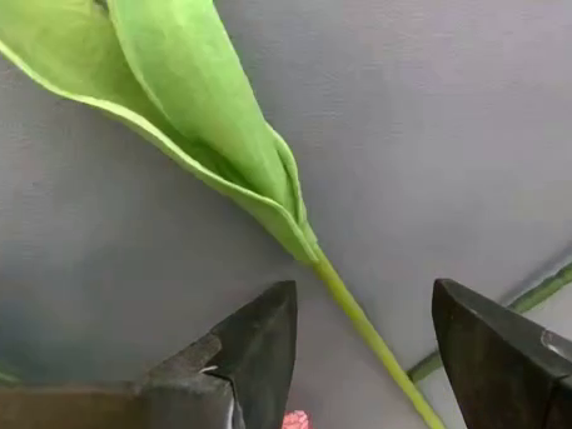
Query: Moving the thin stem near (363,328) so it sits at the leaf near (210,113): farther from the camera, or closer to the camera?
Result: Closer
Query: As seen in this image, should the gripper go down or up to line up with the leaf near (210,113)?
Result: Up
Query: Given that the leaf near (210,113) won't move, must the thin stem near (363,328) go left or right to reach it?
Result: Left
